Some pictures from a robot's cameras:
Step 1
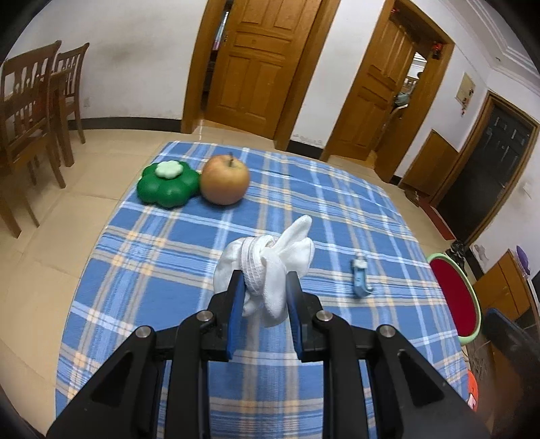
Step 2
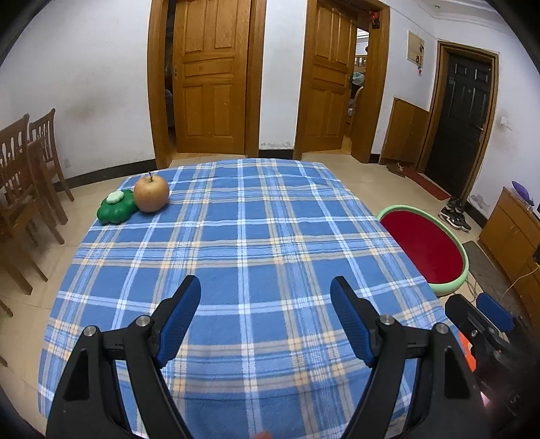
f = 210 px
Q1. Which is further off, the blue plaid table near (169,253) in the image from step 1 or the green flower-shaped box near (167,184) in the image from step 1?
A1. The green flower-shaped box.

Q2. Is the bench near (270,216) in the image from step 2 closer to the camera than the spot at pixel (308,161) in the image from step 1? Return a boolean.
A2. True

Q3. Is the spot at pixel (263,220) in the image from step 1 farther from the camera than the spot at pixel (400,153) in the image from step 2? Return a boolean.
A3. False

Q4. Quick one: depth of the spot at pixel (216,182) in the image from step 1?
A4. 246 mm.

